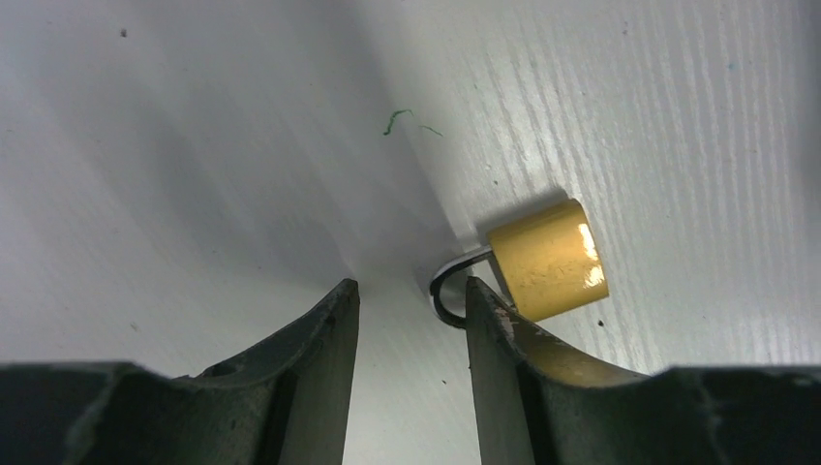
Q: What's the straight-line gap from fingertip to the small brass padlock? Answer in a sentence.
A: The small brass padlock is located 0.047 m from the end effector's fingertips.
